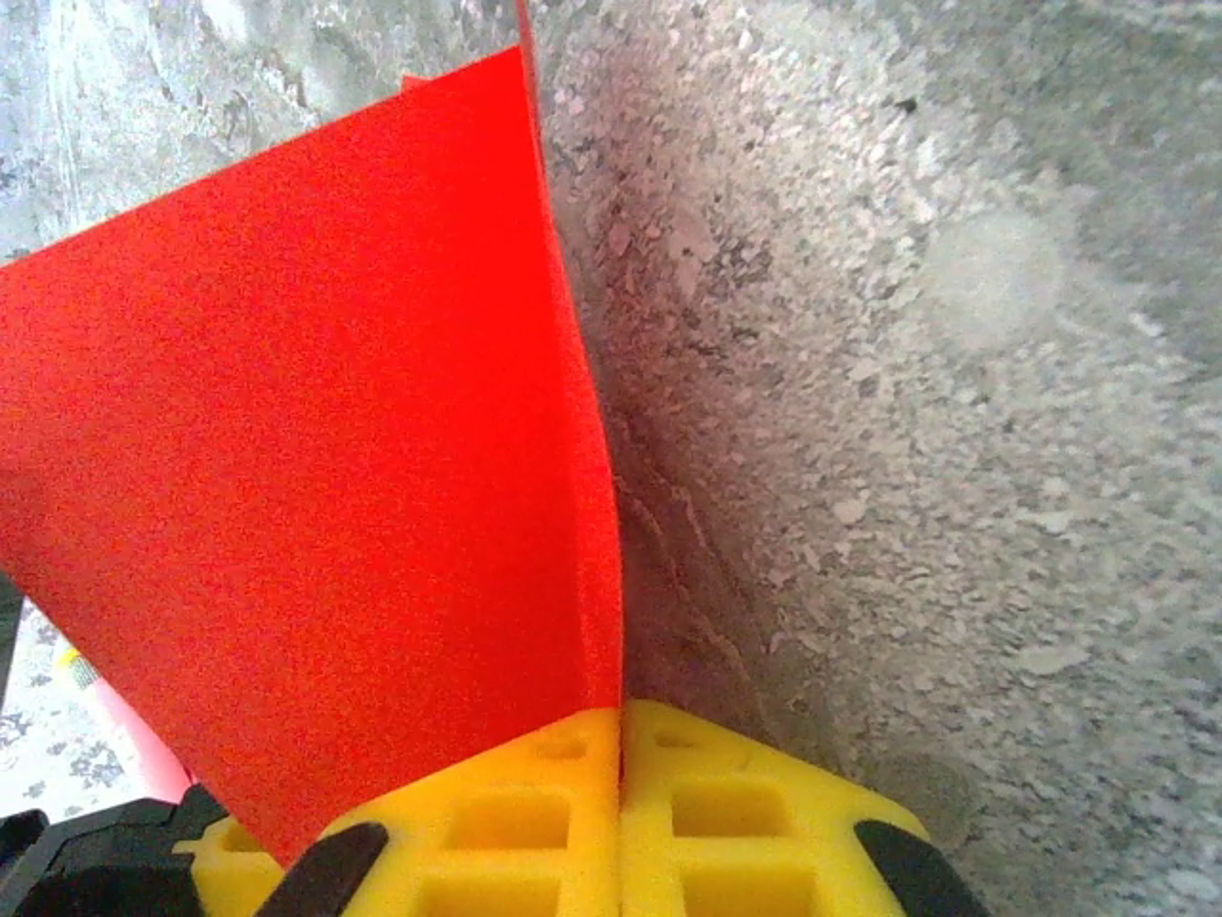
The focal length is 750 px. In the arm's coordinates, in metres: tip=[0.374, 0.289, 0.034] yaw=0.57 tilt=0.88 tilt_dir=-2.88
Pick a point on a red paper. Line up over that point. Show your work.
Red paper: at (308, 505)
Going straight down, the gripper lands at: (703, 699)
Offset right in the picture ≈ -0.027 m
Offset up in the picture ≈ 0.030 m
Picture right, in the arm's axes = (cos(yaw), sin(yaw)) = (cos(0.57), sin(0.57)) = (0.842, 0.540)
Picture up, in the arm's axes = (-sin(yaw), cos(yaw)) = (-0.540, 0.842)
Move = offset right × picture right + offset up × picture up = -0.027 × (0.842, 0.540) + 0.030 × (-0.540, 0.842) = (-0.039, 0.011) m
Target = tip + move = (0.374, 0.289) + (-0.039, 0.011) = (0.335, 0.300) m
Length of the move = √((-0.039)² + 0.011²) = 0.041 m
Lined up before the move (within 0.02 m)? 0.041 ≥ 0.02, so no
